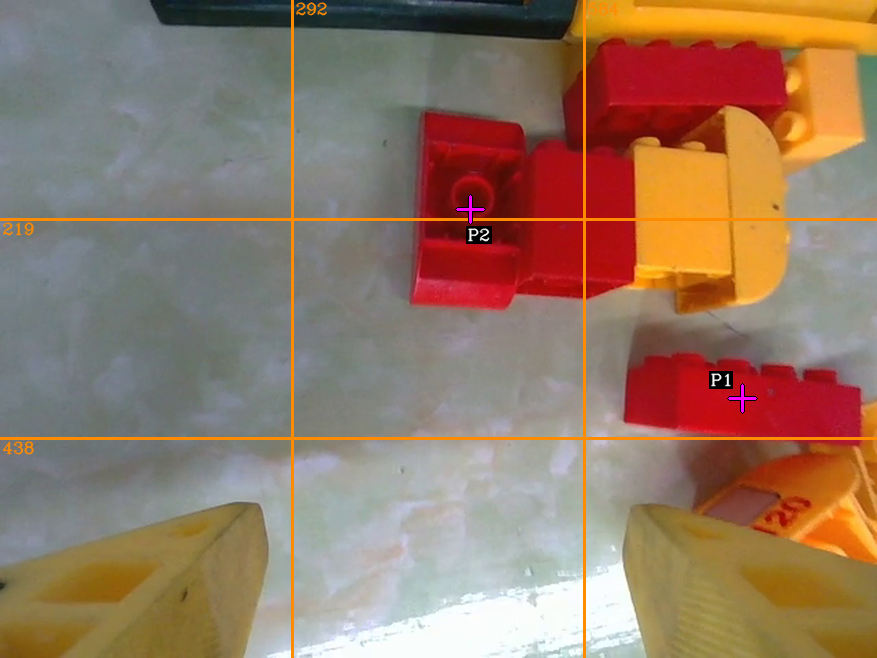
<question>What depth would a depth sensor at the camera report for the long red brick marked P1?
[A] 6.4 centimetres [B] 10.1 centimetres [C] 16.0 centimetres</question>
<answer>C</answer>
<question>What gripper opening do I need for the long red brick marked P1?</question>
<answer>2.3 centimetres</answer>
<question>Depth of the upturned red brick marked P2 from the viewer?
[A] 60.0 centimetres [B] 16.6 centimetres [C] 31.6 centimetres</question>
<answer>B</answer>
